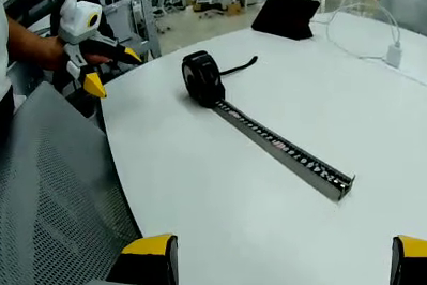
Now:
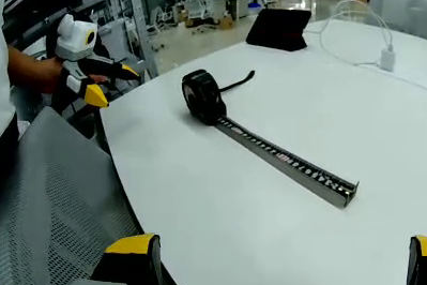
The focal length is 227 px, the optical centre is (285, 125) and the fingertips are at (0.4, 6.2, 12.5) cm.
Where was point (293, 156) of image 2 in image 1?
[289, 144]
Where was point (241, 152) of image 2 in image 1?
[237, 137]
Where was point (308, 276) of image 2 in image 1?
[296, 270]
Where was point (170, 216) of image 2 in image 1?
[161, 200]
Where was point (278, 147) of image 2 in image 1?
[275, 133]
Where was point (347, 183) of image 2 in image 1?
[343, 176]
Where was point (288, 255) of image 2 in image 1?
[277, 246]
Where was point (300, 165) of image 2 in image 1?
[295, 154]
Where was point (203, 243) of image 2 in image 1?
[193, 229]
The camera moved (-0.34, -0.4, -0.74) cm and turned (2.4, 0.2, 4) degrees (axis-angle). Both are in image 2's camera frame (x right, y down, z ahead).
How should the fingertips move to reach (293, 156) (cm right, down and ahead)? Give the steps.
In image 1: (289, 144)
Lens distortion: small
Without the rotation = (289, 144) rotated by (-2.4, -0.2, -4) degrees = (290, 153)
Parallax in x = 290 - 293 = -3 px, too small to triangulate
Depth ~ 29.2 cm
Right of the camera = (x - centre x) * depth / focal length = (293 - 285) * 29.2 / 227 = 1.0 cm
Down from the camera = (y - centre y) * depth / focal length = (156 - 125) * 29.2 / 227 = 4.0 cm
Offset = (right, down, depth) - fingertips = (1.0, 4.0, 29.2) - (0.4, 6.2, 12.5) = (0.6, -2.2, 16.7) cm
If I closed now, would that point be between the fingertips? no
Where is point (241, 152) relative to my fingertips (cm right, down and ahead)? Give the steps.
In image 1: (237, 137)
Lens distortion: small
Without the rotation = (237, 137) rotated by (-2.4, -0.2, -4) degrees = (237, 150)
Parallax in x = 237 - 241 = -4 px, too small to triangulate
Depth ~ 31.7 cm
Right of the camera = (x - centre x) * depth / focal length = (241 - 285) * 31.7 / 227 = -6.1 cm
Down from the camera = (y - centre y) * depth / focal length = (152 - 125) * 31.7 / 227 = 3.8 cm
Offset = (right, down, depth) - fingertips = (-6.1, 3.8, 31.7) - (0.4, 6.2, 12.5) = (-6.5, -2.4, 19.2) cm
If I closed now, would that point be between the fingertips? no
